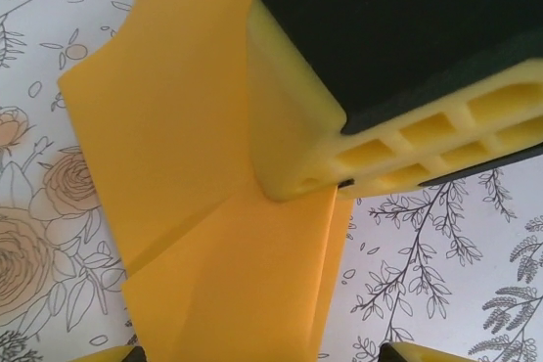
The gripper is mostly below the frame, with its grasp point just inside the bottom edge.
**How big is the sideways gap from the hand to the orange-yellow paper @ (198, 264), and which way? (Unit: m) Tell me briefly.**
0.020 m left or so.

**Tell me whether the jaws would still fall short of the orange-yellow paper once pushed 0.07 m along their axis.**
no

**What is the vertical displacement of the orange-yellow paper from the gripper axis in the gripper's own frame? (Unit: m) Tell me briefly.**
Approximately 0.005 m up.

